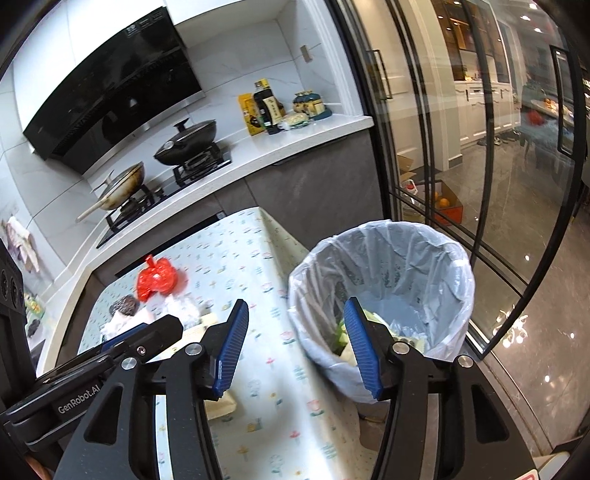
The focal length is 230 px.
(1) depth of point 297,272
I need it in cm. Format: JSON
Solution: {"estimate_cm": 33.8}
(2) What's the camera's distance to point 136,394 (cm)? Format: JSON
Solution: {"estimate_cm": 4.8}
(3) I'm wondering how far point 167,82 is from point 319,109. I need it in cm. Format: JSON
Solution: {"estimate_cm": 80.3}
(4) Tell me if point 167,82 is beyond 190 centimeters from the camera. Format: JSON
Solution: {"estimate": false}
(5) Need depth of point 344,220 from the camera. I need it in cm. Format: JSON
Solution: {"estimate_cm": 98.5}
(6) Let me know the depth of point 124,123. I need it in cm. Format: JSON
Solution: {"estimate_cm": 86.3}
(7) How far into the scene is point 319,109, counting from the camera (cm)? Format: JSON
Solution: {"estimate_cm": 92.9}
